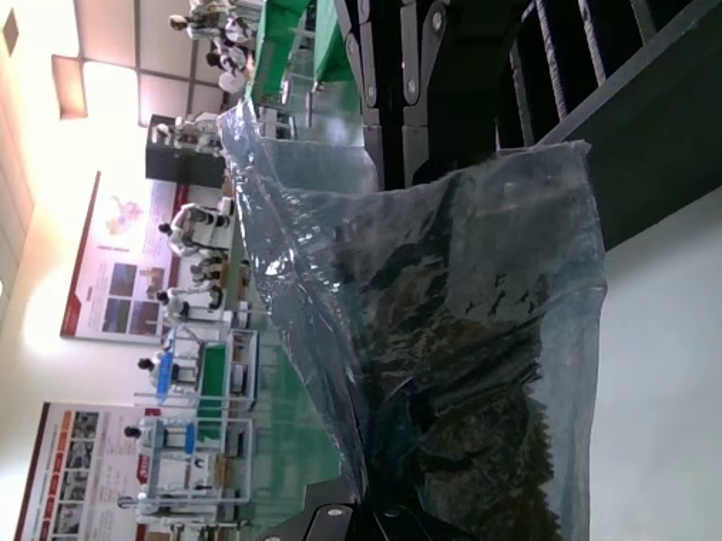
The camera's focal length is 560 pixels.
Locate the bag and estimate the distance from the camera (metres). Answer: (453, 318), 0.17 m
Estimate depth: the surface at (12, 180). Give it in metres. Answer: 6.63
